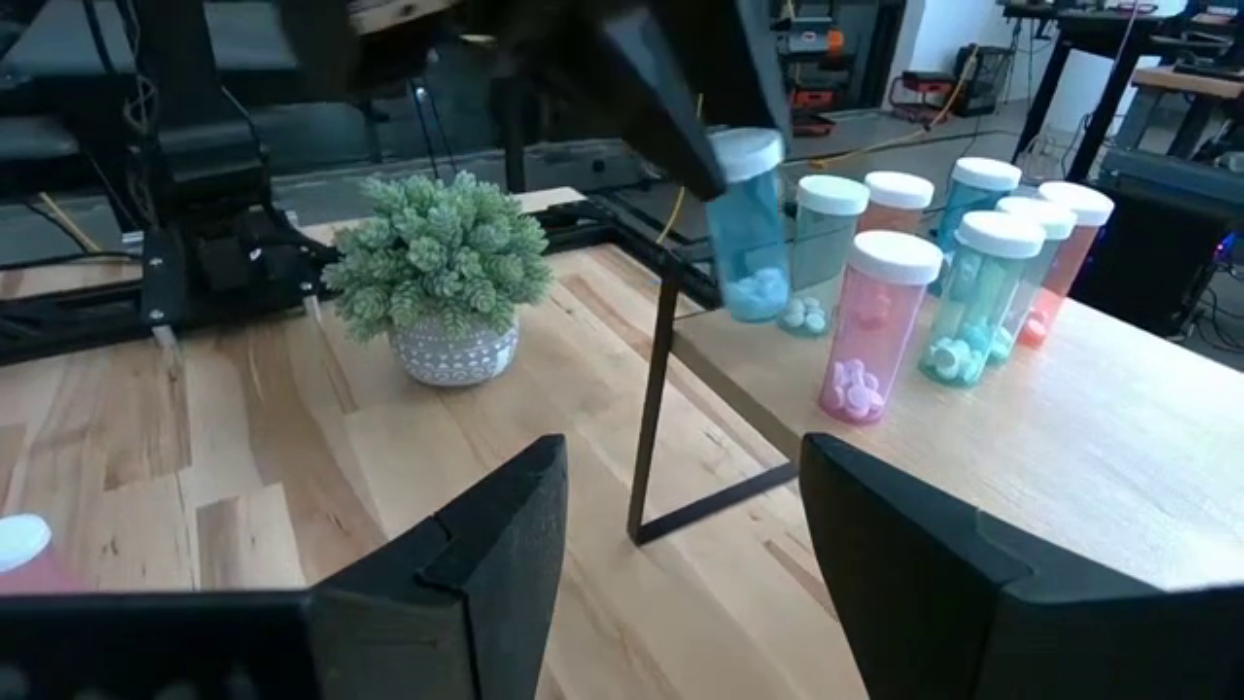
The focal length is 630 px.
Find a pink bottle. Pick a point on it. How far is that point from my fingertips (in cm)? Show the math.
Where the fingertips would meet: pixel (696, 458), depth ≈ 10.9 cm
Pink bottle: pixel (891, 259), depth ≈ 18.1 cm
Forward = object depth − fingertip depth = 18.1 − 10.9 = 7.2 cm
Right of the fingertips ≈ 6.3 cm
Down from the fingertips ≈ -4.5 cm
Total distance = √(forward² + right² + down²) = √(7.2² + 6.3² + (-4.5)²) = 10.6 cm
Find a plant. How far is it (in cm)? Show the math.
Location: (442, 261)
Edges: (336, 263), (543, 250)
Size in the image = √((543 − 336)² + (263 − 250)²) = 207 px
Actual size ≈ 13.5 cm
Depth = focal length × actual size / size in the image = 630 × 13.5 / 207 = 41.1 cm
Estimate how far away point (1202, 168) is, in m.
2.22
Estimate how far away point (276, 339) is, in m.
0.51
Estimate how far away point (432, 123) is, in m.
3.44
